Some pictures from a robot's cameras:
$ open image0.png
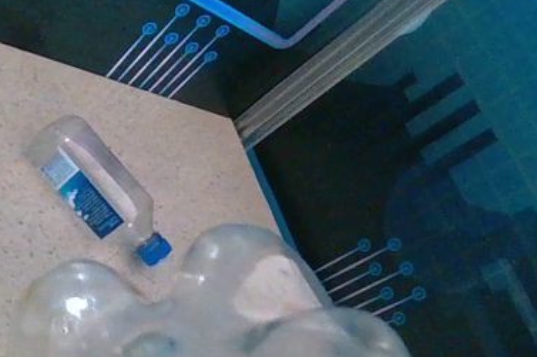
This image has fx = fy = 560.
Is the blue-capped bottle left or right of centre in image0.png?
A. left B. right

A. left

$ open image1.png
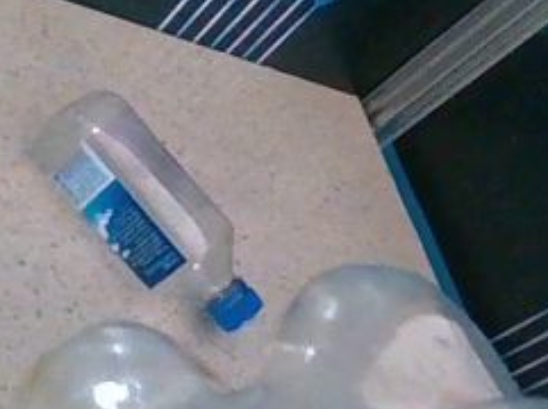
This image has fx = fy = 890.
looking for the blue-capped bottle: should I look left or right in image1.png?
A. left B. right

A. left

